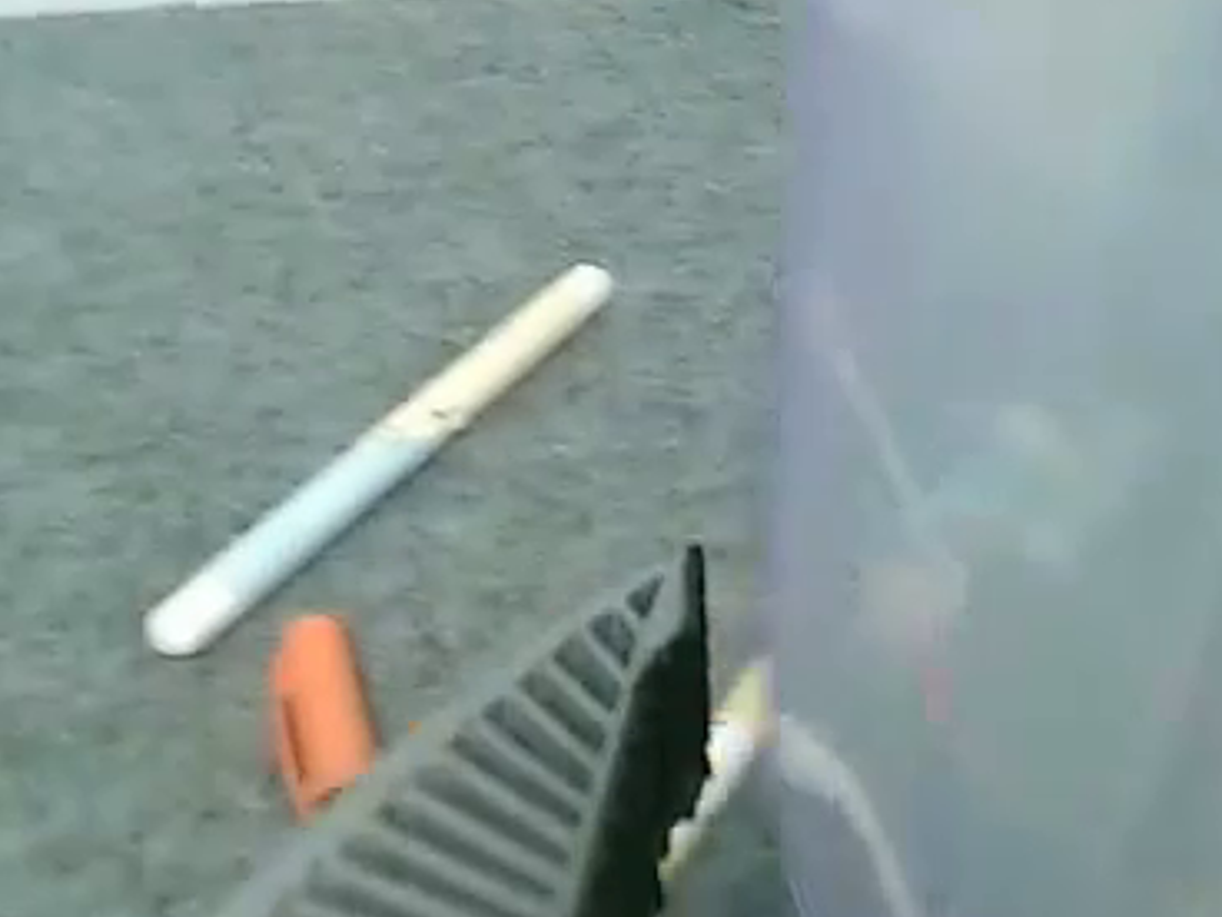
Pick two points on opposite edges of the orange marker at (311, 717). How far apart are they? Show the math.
Actual span ≈ 1.7 cm
Edges: (275, 719), (368, 714)
Span in pixels = √((368 − 275)² + (719 − 714)²) = 93 px
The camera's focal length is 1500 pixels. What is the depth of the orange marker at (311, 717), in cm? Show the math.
Depth = focal length × actual span ÷ span in pixels = 1500 × 1.7 ÷ 93 = 27.4 cm
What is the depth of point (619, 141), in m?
0.442
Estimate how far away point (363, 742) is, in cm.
27.6
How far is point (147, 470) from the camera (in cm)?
32.7
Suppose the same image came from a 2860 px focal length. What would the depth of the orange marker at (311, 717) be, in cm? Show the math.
Depth = focal length × actual span ÷ span in pixels = 2860 × 1.7 ÷ 93 = 52.3 cm
